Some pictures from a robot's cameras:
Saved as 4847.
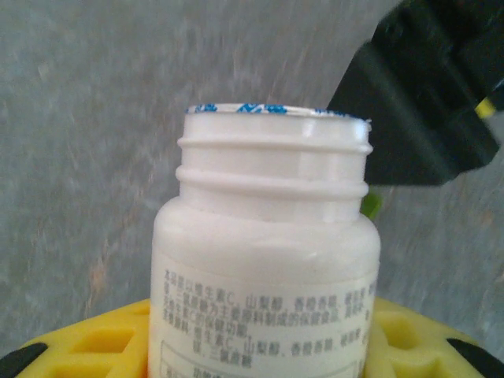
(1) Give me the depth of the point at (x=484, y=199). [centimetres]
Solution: Approx. 23.8 centimeters.
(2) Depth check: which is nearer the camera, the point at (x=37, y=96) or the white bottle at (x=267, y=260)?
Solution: The white bottle at (x=267, y=260).
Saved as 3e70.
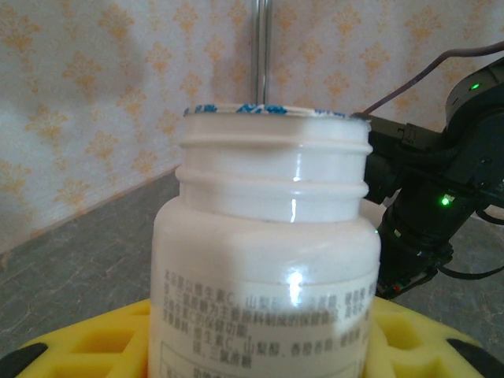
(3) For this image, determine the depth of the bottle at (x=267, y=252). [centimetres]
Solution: Approx. 5.1 centimeters.
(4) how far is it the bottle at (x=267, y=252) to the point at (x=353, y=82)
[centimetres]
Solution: Approx. 67.7 centimeters.
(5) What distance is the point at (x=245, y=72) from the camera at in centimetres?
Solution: Approx. 75.6 centimeters.
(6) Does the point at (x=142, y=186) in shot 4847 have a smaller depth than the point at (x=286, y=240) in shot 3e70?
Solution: No.
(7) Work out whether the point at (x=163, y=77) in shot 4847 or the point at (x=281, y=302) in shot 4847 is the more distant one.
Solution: The point at (x=163, y=77) in shot 4847.
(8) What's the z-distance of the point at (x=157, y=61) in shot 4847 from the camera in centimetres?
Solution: Approx. 29.5 centimeters.
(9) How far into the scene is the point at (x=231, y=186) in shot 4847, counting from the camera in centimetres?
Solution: Approx. 5.3 centimeters.
